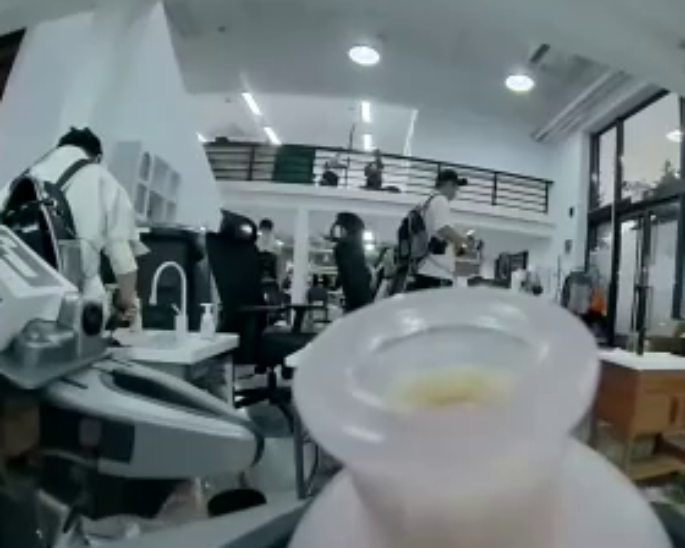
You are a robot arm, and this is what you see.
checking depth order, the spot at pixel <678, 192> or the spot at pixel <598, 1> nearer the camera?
spot at pixel <598, 1>

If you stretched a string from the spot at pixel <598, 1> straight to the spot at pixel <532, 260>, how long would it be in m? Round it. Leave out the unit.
6.4

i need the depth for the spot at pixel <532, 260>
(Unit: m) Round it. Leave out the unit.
7.2

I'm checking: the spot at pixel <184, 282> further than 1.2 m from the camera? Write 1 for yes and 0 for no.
1

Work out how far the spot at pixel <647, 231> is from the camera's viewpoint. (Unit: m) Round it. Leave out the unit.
4.3

